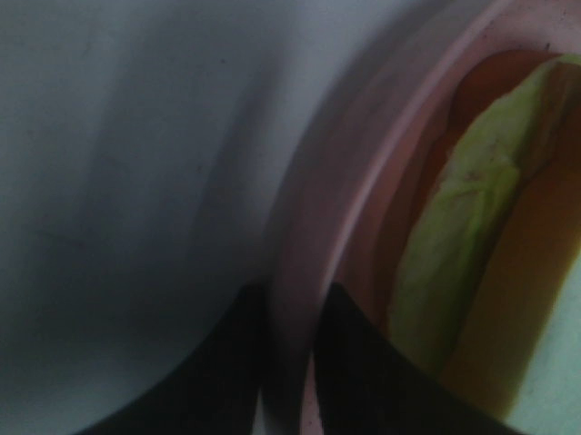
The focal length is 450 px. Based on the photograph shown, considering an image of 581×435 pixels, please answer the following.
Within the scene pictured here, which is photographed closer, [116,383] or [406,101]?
[406,101]

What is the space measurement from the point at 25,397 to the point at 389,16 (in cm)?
13.3

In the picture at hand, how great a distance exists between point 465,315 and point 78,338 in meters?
0.10

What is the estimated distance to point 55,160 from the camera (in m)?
0.09

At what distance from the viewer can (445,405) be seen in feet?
0.22

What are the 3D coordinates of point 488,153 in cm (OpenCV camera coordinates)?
(5.2, -1.7, 11.9)

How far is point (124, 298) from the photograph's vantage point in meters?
0.11

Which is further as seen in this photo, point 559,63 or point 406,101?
point 559,63

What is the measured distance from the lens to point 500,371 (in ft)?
0.37

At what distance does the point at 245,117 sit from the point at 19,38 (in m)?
0.05

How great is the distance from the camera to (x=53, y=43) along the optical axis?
0.09 meters

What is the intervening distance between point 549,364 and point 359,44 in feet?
0.32

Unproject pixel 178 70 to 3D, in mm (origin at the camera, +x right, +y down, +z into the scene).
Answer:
(-25, -33, 101)

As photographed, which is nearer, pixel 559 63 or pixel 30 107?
pixel 30 107

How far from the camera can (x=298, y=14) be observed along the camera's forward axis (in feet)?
0.37

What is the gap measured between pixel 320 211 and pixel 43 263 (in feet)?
0.19

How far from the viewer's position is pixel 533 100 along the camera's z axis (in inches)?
4.64

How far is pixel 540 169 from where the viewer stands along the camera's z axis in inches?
4.62

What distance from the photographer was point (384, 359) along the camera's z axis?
8.2 cm

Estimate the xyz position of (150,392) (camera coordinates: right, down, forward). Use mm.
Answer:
(-21, 27, 71)
